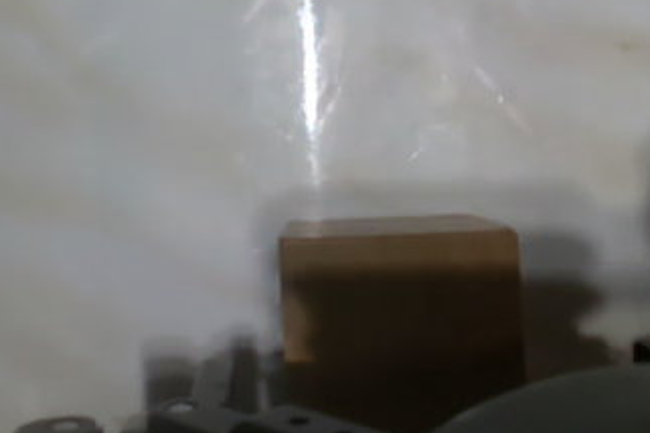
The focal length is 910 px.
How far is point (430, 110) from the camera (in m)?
0.278
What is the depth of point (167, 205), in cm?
28.1
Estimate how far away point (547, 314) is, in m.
0.276
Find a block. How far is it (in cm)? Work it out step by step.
Location: (399, 286)
Edge pixels: (284, 332), (521, 324)
Apparent size = √((521 - 284)² + (332 - 324)²) = 237 px
Real size ≈ 5.6 cm
Depth = focal length × real size / apparent size = 910 × 5.6 / 237 = 21.5 cm
